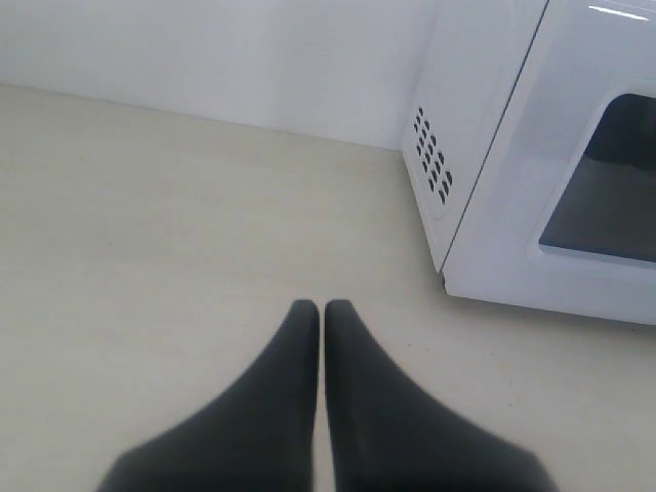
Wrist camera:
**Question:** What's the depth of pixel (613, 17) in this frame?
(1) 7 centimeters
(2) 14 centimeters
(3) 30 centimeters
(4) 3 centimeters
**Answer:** (3) 30 centimeters

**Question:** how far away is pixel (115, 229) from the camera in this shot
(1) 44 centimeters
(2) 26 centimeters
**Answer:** (1) 44 centimeters

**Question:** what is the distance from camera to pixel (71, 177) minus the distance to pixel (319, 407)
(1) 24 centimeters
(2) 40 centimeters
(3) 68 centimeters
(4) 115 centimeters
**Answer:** (2) 40 centimeters

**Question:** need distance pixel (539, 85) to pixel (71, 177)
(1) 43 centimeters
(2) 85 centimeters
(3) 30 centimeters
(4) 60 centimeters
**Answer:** (1) 43 centimeters

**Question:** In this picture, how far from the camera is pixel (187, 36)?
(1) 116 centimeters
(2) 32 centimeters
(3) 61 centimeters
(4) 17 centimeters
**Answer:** (3) 61 centimeters

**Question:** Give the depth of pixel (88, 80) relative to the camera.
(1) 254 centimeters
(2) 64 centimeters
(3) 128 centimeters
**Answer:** (2) 64 centimeters

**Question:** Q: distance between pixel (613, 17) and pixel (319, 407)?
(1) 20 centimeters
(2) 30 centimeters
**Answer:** (2) 30 centimeters

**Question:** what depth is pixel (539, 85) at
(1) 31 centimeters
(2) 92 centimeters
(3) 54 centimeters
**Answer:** (1) 31 centimeters

